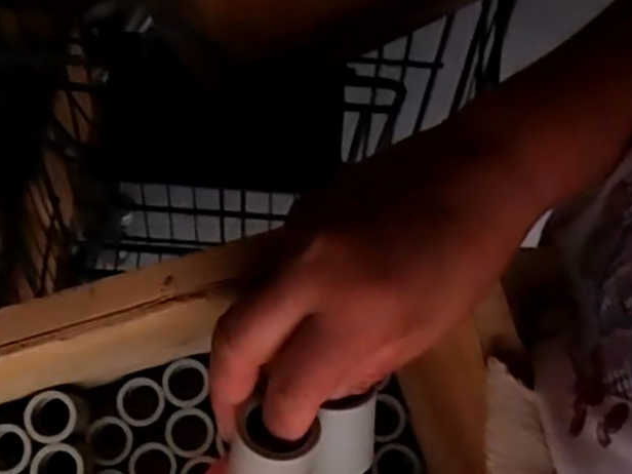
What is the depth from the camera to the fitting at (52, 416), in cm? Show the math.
Opposite edges: (23, 416), (89, 416)
True span parallel to the image plane ≈ 4.2 cm
Span in the image = 89 - 23 = 66 px
Focal length ≈ 770 px
Depth = focal length * true span / span in the image = 770 * 4.2 / 66 = 49.0 cm
